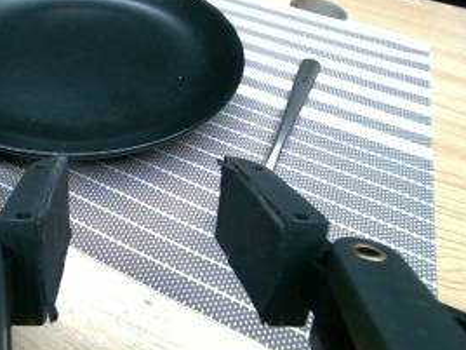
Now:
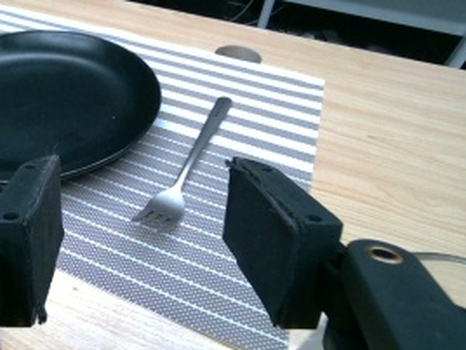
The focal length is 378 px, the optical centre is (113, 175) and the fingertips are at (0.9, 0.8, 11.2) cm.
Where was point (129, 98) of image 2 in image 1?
[199, 54]
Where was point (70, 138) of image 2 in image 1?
[128, 100]
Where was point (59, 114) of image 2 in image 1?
[112, 69]
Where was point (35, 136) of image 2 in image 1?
[84, 96]
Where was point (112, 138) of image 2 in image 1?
[181, 103]
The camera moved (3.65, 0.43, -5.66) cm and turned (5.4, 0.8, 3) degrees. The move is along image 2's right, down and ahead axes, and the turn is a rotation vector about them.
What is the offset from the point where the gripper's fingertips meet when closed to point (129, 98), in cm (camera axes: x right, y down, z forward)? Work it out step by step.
Match in image 1: (199, 54)
Lens distortion: small
Without the rotation = (199, 54) rotated by (-5.4, -0.8, -3) degrees = (186, 88)
Disparity in x = 186 - 129 = 57 px
Pixels from centre = 186 - 113 = 73 px
Depth = (focal length × move right - pixels from centre × move ahead) / disparity = (378 × 3.65 - 73 × (-5.66)) / 57 = (1379.7 - (-413.18)) / 57 = 1792.88 / 57 = 31.5 cm
Right of the camera = (x - centre x) × depth / focal length = (129 - 113) × 31.5 / 378 = 1.3 cm
Down from the camera = (y - centre y) × depth / focal length = (98 - 175) × 31.5 / 378 = -6.4 cm
Offset = (right, down, depth) - fingertips = (1.3, -6.4, 31.5) - (0.9, 0.8, 11.2) = (0.4, -7.2, 20.3) cm
Would closing now pinch that exact spot? no
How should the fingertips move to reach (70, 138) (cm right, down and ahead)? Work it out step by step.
Match in image 1: (128, 100)
Lens distortion: small
Without the rotation = (128, 100) rotated by (-5.4, -0.8, -3) degrees = (120, 136)
Disparity in x = 120 - 70 = 50 px
Pixels from centre = 120 - 113 = 7 px
Depth = (focal length × move right - pixels from centre × move ahead) / disparity = (378 × 3.65 - 7 × (-5.66)) / 50 = (1379.7 - (-39.62)) / 50 = 1419.32 / 50 = 28.4 cm
Right of the camera = (x - centre x) × depth / focal length = (70 - 113) × 28.4 / 378 = -3.2 cm
Down from the camera = (y - centre y) × depth / focal length = (138 - 175) × 28.4 / 378 = -2.8 cm
Offset = (right, down, depth) - fingertips = (-3.2, -2.8, 28.4) - (0.9, 0.8, 11.2) = (-4.1, -3.6, 17.2) cm
Would closing now pinch that exact spot? no
